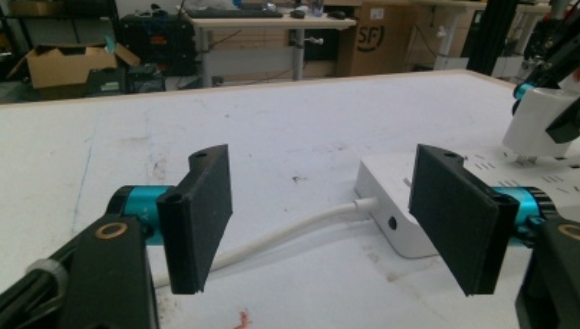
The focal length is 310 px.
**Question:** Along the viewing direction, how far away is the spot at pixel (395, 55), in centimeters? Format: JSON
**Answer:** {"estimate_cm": 272.7}

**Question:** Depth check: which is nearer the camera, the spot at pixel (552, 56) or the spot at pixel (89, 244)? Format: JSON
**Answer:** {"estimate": "spot at pixel (89, 244)"}

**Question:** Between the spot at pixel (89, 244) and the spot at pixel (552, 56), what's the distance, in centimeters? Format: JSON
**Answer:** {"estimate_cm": 35.2}

